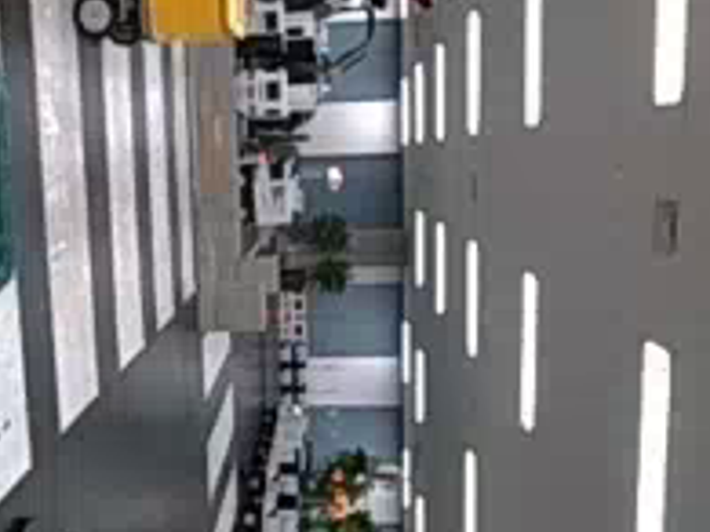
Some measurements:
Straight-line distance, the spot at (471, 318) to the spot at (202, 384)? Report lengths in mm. About 3271 mm.
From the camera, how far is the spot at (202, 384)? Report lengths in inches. About 259.0 in.
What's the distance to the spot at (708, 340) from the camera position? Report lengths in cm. About 365.2 cm.
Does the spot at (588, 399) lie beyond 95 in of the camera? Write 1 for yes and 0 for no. 1
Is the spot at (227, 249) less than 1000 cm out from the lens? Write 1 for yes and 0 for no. 1
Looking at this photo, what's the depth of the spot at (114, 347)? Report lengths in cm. About 380.4 cm.
